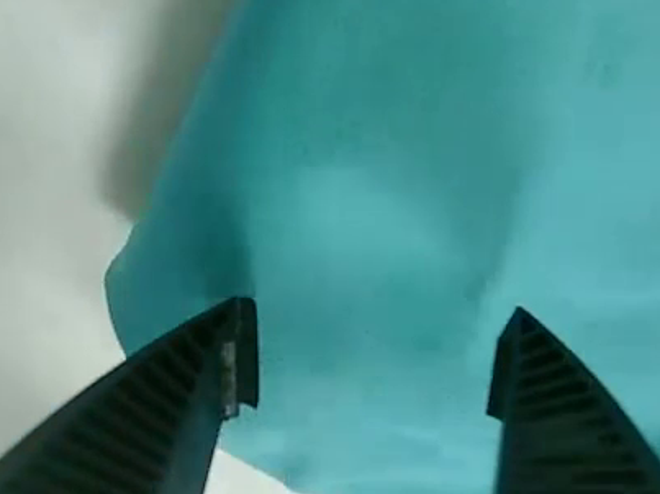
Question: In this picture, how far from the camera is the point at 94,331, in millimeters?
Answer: Roughly 185 mm.

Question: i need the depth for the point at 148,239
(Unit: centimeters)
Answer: Roughly 15.6 cm.

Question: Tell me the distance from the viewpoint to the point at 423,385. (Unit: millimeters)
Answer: Roughly 188 mm.

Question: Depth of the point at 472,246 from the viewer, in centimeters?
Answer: Roughly 16.3 cm.

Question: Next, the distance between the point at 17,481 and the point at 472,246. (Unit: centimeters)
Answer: Roughly 10.6 cm.

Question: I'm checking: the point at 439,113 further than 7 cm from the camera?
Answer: Yes.

